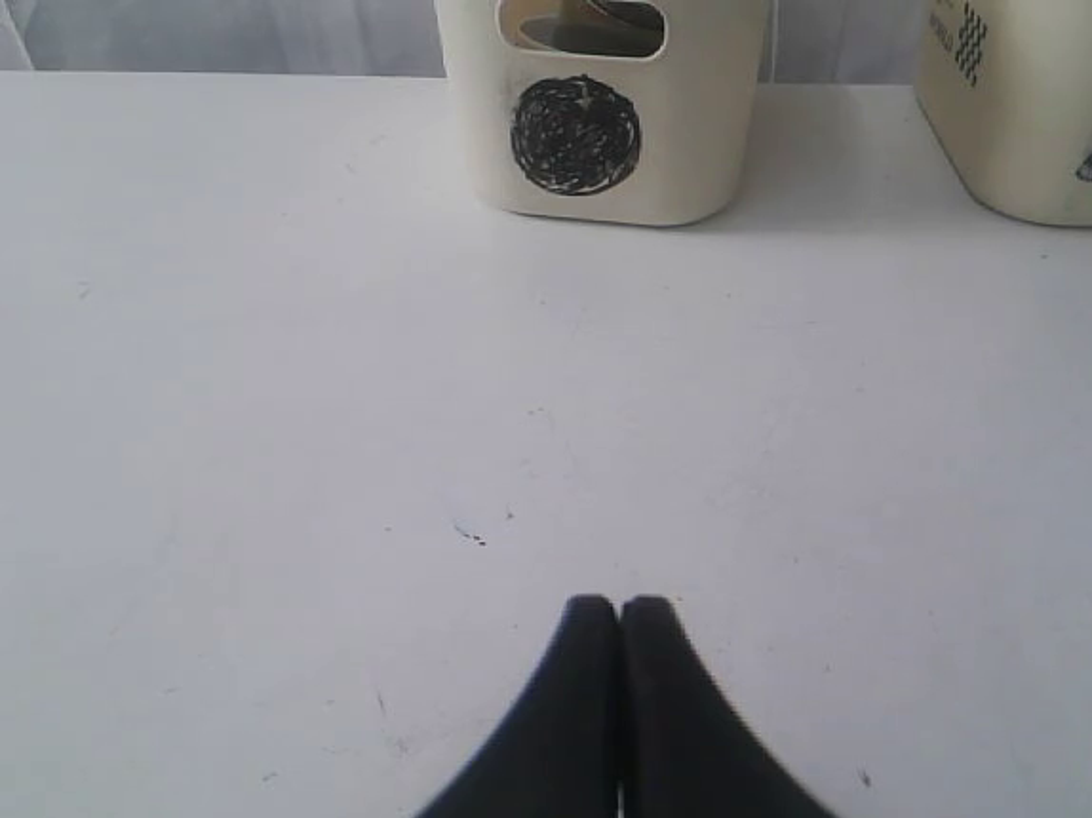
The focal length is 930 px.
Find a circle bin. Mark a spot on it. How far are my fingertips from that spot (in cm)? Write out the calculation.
Where the fingertips would meet: pixel (618, 664), depth ≈ 12.0 cm
Circle bin: pixel (615, 124), depth ≈ 45.8 cm
Ahead = object depth - fingertip depth = 45.8 - 12.0 = 33.8 cm
Right of the fingertips ≈ 0.3 cm
Down from the fingertips ≈ -17.3 cm
Distance = √(ahead² + right² + down²) = √(33.8² + 0.3² + (-17.3)²) = 38.0 cm
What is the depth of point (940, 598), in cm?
31.1
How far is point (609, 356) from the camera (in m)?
0.416
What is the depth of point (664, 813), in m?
0.072
